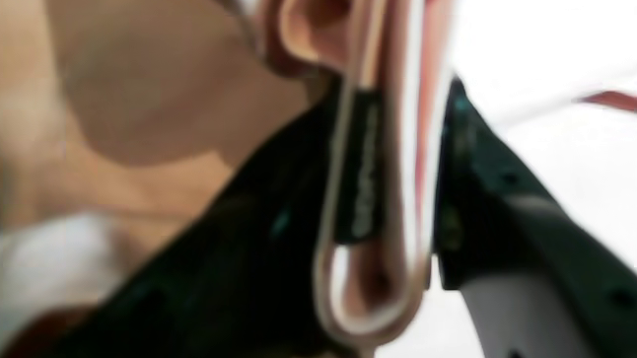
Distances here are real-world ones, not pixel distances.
Operator: Please estimate how far the point at (443, 349) lies from the point at (314, 165).
Robot: 13.2 centimeters
Operator: Find which of the point at (503, 288) and the point at (583, 166) lies farther from the camera.
Robot: The point at (583, 166)
Operator: Seen from the camera, which is farther off, the point at (443, 349) or the point at (401, 212)?
Robot: The point at (443, 349)
